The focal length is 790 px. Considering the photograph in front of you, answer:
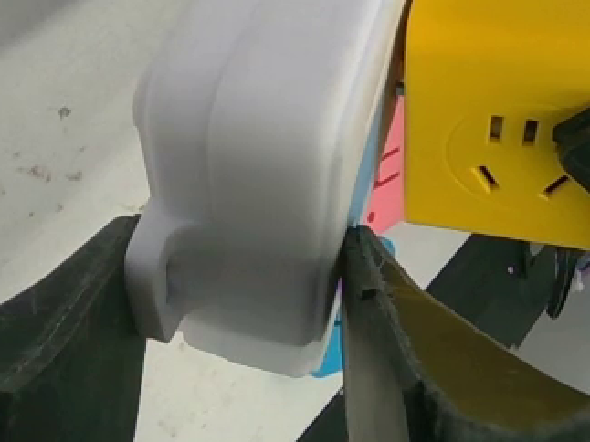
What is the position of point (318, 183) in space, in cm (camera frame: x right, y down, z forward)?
(0.3, -0.5, 10.8)

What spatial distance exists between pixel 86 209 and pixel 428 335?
0.19m

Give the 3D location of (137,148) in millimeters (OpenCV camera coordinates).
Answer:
(-55, -25, 272)

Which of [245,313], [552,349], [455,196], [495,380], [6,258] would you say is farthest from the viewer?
[552,349]

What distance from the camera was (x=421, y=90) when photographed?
0.489ft

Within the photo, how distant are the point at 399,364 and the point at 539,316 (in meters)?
0.55

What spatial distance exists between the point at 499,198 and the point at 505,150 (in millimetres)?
13

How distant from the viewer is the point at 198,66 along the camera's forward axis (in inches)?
4.21

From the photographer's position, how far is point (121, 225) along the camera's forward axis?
5.53 inches

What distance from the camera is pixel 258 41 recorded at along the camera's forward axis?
4.31 inches

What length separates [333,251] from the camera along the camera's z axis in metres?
0.12

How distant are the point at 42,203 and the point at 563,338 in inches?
20.53

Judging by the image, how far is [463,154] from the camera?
15.7 centimetres

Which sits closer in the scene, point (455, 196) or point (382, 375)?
point (382, 375)

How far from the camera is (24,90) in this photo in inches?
9.18

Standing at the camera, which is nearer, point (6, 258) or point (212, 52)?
point (212, 52)

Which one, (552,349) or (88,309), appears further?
(552,349)

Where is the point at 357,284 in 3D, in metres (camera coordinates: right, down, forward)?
(0.009, 0.009, 0.116)

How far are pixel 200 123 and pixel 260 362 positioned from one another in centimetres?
5.4

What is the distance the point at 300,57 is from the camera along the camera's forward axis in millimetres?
108

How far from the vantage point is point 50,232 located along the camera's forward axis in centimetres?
25.6

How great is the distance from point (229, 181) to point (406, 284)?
0.094 feet

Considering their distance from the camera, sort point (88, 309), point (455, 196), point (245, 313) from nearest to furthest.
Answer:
1. point (88, 309)
2. point (245, 313)
3. point (455, 196)
